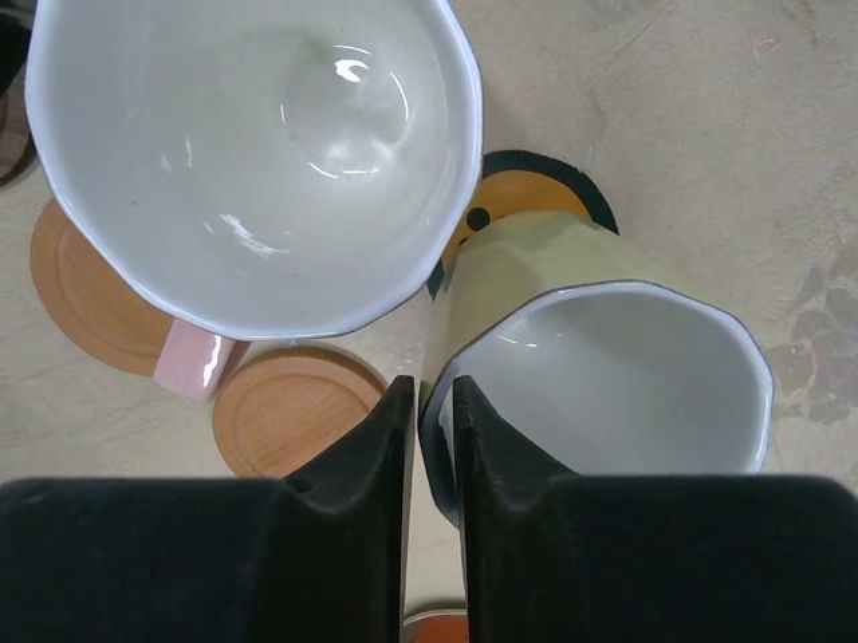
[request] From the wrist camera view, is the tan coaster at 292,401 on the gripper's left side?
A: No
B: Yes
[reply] B
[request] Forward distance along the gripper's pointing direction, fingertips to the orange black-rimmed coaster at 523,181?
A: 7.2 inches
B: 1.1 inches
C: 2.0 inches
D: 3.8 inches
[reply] D
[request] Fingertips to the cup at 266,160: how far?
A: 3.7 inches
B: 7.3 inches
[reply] A
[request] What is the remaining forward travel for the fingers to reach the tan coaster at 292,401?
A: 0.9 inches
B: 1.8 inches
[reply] B
